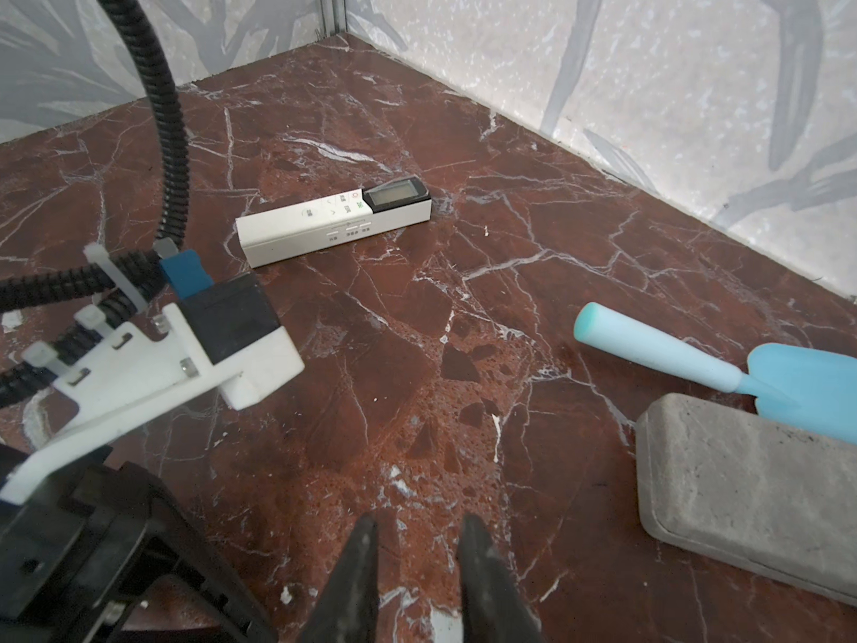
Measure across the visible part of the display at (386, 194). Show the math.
Physical span ≈ 3.7 cm
Opposite edges: (371, 199), (414, 187)
Span in pixels = sqrt((414 - 371)^2 + (199 - 187)^2) = 45 px
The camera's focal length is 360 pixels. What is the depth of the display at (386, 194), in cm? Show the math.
Depth = focal length * physical span / span in pixels = 360 * 3.7 / 45 = 29.6 cm
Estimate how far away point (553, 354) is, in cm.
25.0
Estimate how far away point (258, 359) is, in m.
0.144
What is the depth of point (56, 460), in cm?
10.3
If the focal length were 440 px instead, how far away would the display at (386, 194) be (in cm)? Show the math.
Depth = focal length * physical span / span in pixels = 440 * 3.7 / 45 = 36.2 cm
